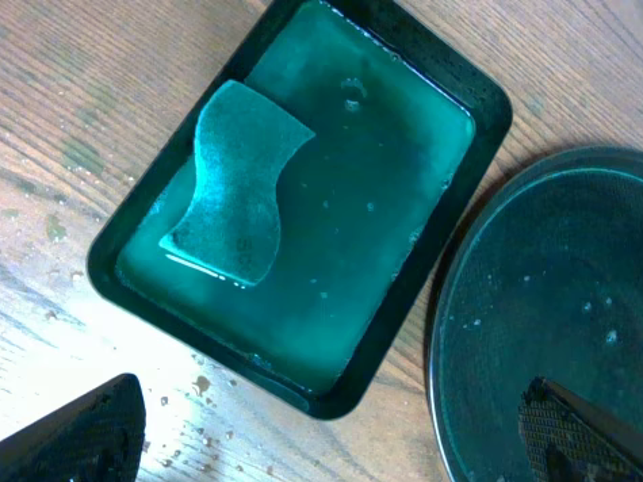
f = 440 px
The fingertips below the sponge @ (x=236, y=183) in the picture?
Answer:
yes
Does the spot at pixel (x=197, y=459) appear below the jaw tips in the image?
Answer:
yes
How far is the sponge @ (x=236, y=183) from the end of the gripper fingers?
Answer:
approx 7.9 in
